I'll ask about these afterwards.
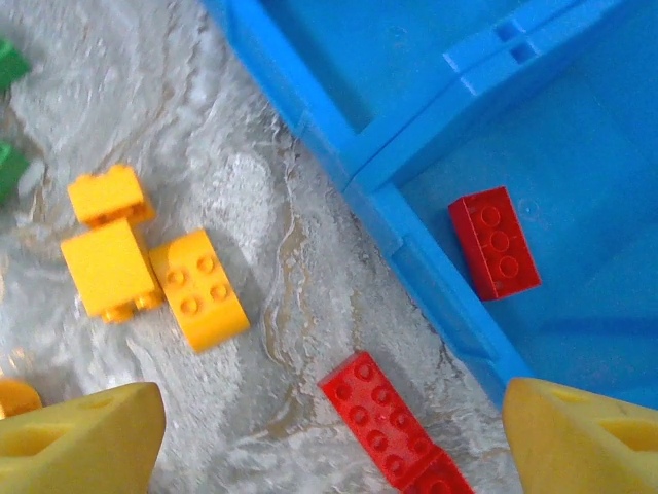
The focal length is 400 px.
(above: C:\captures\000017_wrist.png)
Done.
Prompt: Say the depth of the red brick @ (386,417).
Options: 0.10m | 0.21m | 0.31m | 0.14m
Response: 0.21m

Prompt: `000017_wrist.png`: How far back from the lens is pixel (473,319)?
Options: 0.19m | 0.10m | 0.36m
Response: 0.19m

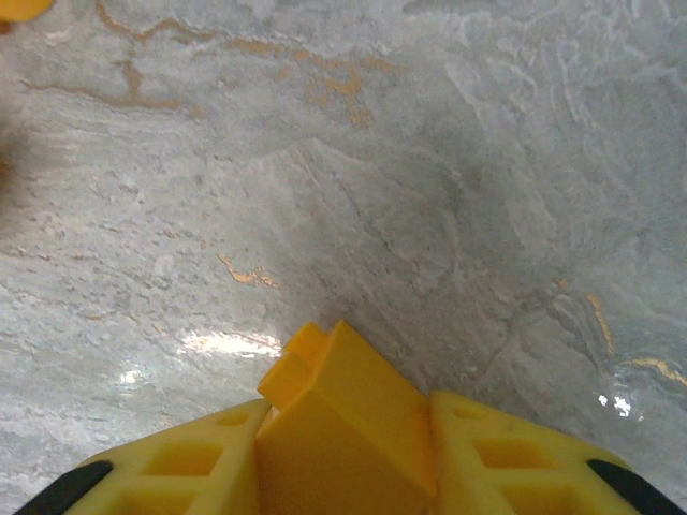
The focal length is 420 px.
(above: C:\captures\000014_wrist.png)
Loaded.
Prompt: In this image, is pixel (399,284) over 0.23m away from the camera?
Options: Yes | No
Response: No

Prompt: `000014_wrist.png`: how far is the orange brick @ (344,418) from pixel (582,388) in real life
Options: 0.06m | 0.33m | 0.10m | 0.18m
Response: 0.06m

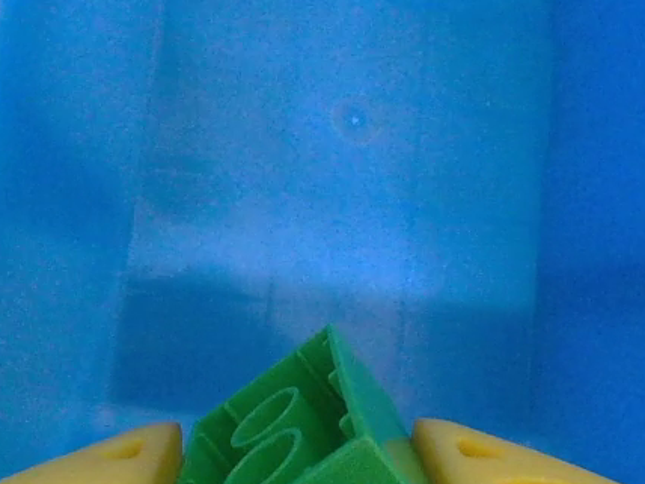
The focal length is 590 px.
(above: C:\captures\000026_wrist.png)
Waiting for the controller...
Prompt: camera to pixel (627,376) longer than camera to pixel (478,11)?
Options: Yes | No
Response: No

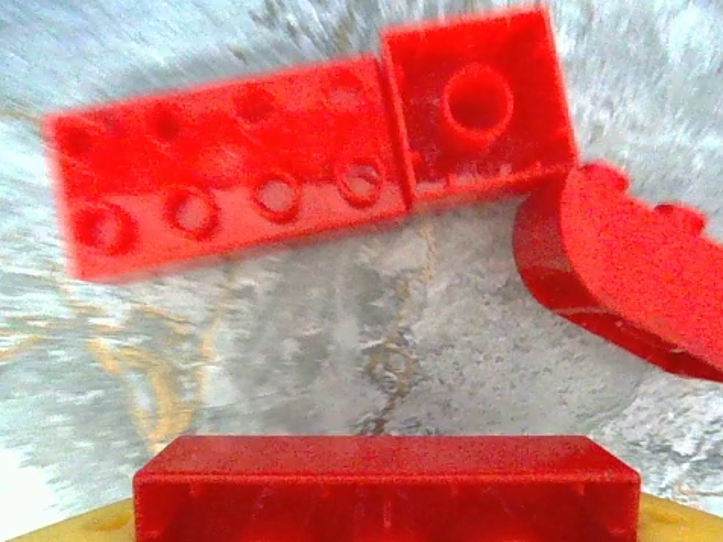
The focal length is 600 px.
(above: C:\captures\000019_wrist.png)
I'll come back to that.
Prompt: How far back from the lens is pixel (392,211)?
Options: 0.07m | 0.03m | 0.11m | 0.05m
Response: 0.11m

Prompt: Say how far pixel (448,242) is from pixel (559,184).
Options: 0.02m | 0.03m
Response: 0.03m

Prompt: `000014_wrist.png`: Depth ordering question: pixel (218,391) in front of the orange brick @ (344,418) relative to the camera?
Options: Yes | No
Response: No

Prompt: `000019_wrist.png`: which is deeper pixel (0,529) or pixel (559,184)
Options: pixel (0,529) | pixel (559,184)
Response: pixel (0,529)

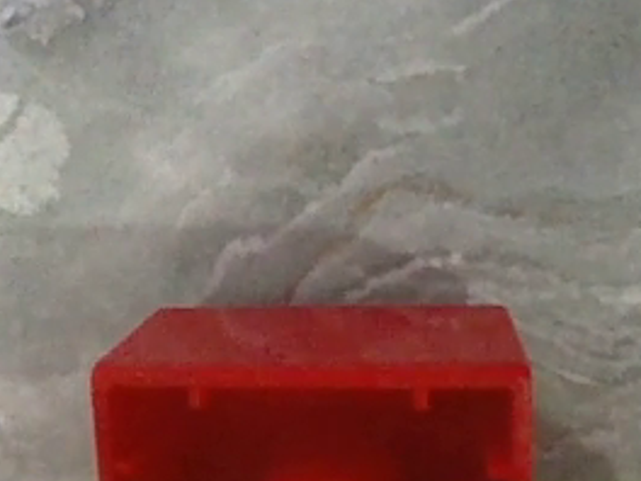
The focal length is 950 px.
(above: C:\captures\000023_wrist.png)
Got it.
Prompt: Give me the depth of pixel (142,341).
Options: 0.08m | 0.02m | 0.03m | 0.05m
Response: 0.08m

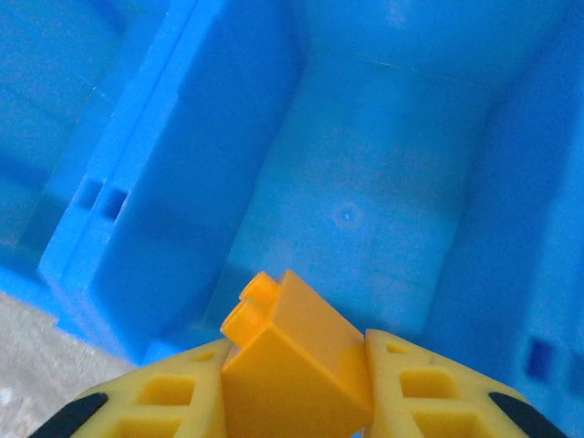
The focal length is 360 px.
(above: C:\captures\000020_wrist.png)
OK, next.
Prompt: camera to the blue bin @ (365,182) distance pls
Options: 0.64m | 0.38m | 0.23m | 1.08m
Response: 0.23m

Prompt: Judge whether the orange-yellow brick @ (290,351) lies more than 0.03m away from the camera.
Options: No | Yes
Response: Yes

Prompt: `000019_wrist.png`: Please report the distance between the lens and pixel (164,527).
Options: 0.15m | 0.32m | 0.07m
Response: 0.07m

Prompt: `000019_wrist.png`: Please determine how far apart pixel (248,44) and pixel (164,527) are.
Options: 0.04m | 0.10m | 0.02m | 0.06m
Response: 0.10m

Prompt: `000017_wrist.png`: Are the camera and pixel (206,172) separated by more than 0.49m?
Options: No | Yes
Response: No

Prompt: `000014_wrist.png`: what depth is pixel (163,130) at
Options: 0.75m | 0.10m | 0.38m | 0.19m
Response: 0.10m

